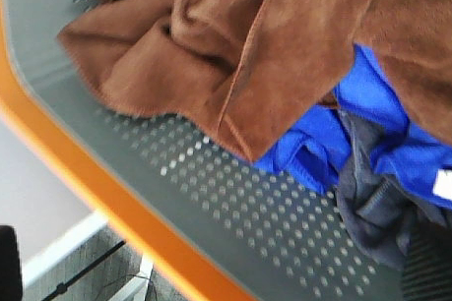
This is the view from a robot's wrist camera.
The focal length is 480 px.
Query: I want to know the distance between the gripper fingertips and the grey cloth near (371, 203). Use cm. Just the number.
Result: 25.5
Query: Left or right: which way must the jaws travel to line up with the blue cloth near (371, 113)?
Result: right
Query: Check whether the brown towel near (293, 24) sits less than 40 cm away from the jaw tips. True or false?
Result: true
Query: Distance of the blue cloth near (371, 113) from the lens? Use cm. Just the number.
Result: 32.5
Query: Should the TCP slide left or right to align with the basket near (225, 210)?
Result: right
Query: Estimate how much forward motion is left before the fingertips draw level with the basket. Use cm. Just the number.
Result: 20.6
